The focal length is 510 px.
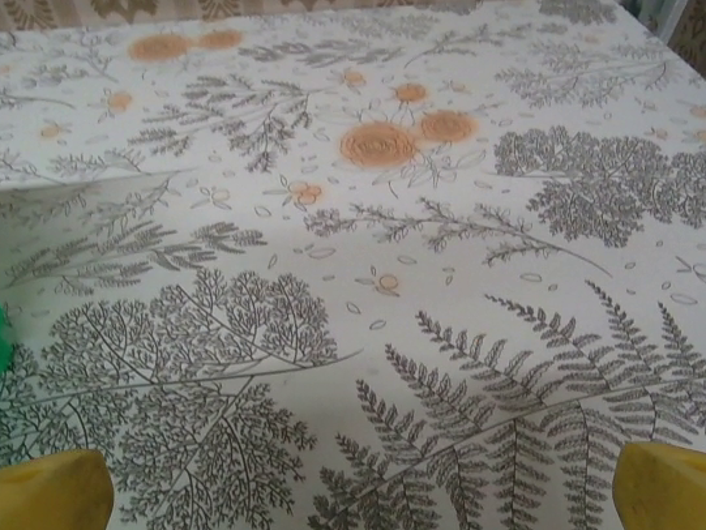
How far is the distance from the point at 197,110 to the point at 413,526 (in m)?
0.245

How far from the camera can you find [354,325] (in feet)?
0.636

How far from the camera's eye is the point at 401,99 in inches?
11.81

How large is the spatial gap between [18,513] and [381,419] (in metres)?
0.115

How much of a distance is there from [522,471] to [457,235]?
0.104m

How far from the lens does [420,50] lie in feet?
1.117

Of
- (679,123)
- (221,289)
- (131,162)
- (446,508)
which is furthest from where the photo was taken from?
(679,123)

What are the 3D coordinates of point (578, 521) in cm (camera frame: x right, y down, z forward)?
(6.7, 7.6, 14.7)

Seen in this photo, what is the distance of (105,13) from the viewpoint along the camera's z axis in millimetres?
398

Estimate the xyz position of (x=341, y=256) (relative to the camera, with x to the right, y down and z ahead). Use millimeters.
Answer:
(-5, -4, 218)

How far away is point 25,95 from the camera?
1.000ft

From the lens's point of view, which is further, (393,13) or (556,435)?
(393,13)

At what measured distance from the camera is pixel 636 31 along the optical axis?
1.175 ft

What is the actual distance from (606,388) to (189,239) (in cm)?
17.6

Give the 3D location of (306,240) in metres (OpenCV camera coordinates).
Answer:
(-0.020, -0.010, 0.224)

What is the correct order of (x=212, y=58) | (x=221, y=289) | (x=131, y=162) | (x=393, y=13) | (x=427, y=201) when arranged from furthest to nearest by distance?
(x=393, y=13) → (x=212, y=58) → (x=131, y=162) → (x=427, y=201) → (x=221, y=289)

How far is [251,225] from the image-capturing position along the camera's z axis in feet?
0.757

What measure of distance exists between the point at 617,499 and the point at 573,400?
8.4 cm

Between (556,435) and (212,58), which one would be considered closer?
(556,435)

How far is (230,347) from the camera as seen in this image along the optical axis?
0.188 meters

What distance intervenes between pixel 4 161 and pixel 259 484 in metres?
0.222

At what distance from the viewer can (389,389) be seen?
0.176 metres

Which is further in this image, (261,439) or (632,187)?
(632,187)
